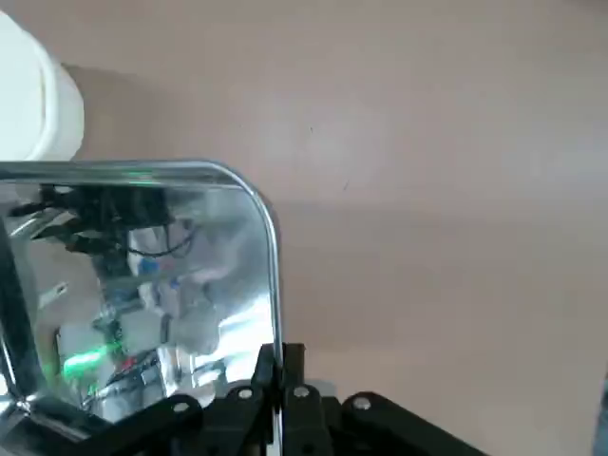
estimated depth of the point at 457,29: 22.5 inches
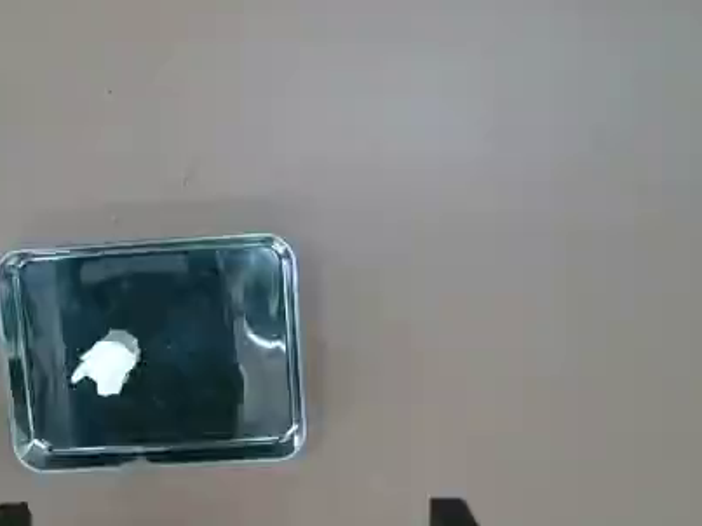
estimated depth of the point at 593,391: 24.7 inches
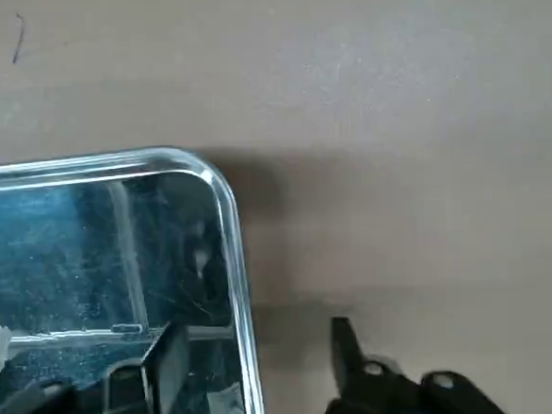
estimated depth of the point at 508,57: 5.8 inches
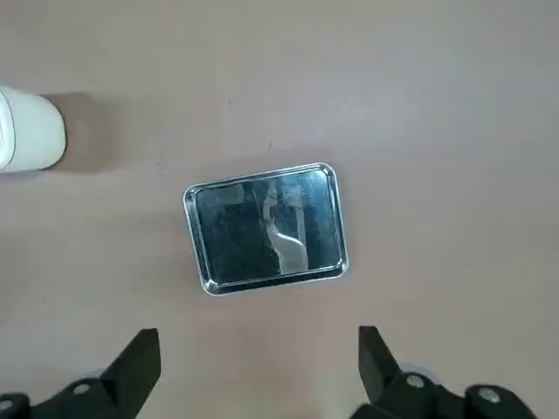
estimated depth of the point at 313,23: 21.7 inches
